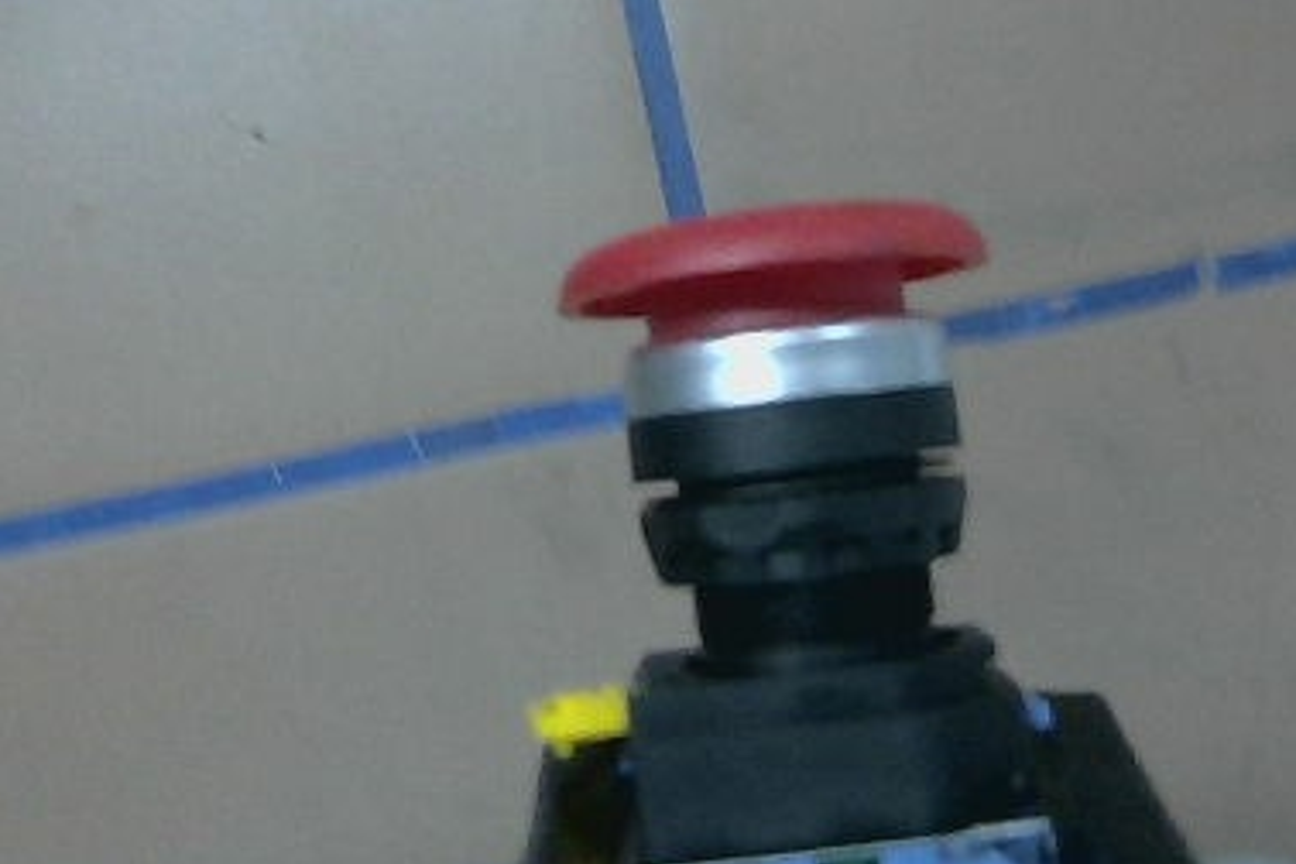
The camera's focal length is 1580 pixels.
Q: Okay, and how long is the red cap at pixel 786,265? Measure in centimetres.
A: approx. 3.7 centimetres
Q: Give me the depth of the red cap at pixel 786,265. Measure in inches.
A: approx. 5.2 inches
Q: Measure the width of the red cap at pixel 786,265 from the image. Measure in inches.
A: approx. 0.4 inches
